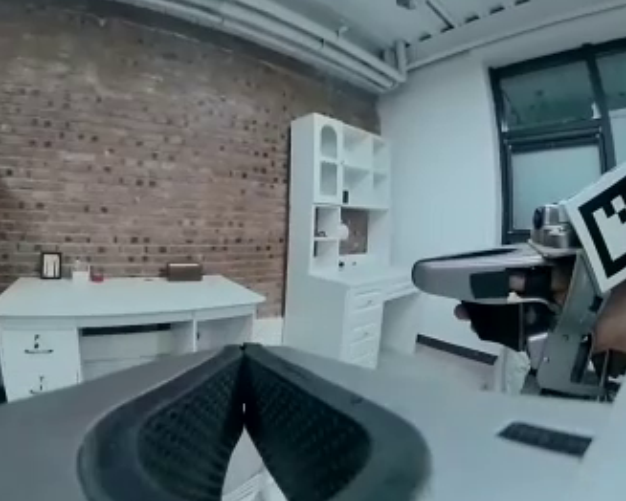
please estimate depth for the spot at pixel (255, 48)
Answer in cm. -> Depth: 185.1cm.
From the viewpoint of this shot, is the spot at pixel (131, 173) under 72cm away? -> no
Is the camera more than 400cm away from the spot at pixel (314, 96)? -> no
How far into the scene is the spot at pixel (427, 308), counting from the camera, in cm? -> Roughly 263.8cm.
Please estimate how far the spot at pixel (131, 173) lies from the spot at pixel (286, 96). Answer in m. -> About 1.355m.
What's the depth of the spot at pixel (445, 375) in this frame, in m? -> Somewhere near 2.113m.
